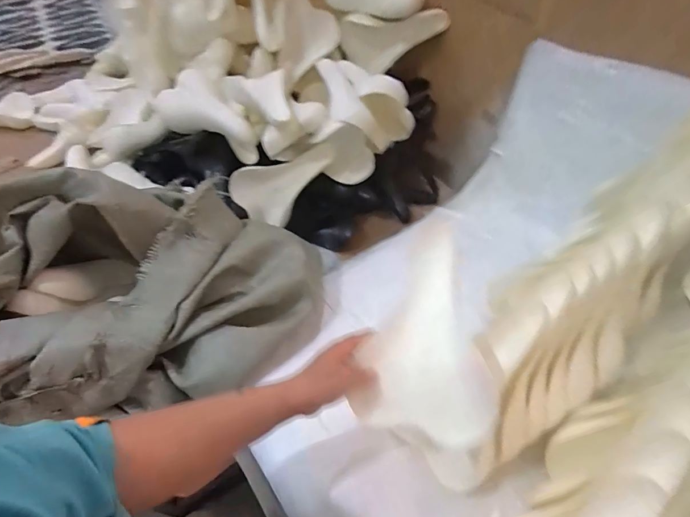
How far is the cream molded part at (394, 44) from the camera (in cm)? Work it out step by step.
Edge pixels: (341, 34), (449, 26)
Real span ~ 27.1 cm
Span in pixels = sqrt((449 - 341)**2 + (34 - 26)**2) = 108 px
Focal length ~ 380 px
Distance from the camera = focal length * real span / span in pixels = 380 * 27.1 / 108 = 95.4 cm
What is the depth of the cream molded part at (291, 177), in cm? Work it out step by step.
Edge pixels: (240, 206), (372, 151)
Real span ~ 33.4 cm
Span in pixels = sqrt((372 - 240)**2 + (206 - 151)**2) = 143 px
Distance from the camera = focal length * real span / span in pixels = 380 * 33.4 / 143 = 88.8 cm
